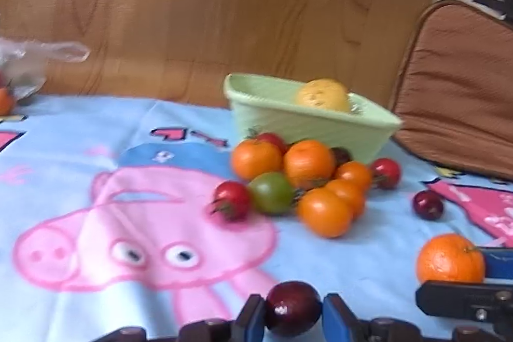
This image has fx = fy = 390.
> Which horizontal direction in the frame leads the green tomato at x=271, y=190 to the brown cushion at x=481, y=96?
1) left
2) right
2
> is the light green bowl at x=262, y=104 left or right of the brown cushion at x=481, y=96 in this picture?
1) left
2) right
1
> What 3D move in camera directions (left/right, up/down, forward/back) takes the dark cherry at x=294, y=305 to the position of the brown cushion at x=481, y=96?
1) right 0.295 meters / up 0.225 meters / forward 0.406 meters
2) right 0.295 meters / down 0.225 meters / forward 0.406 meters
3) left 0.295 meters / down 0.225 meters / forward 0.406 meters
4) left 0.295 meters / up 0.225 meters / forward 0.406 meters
1
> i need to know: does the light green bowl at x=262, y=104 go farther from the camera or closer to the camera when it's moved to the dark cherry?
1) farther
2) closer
2
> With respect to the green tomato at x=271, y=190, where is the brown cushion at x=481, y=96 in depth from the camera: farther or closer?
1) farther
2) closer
1
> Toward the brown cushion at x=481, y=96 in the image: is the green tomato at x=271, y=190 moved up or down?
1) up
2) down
1
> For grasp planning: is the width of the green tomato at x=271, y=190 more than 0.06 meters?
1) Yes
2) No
2
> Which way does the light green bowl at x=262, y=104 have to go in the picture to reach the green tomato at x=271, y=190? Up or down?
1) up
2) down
2
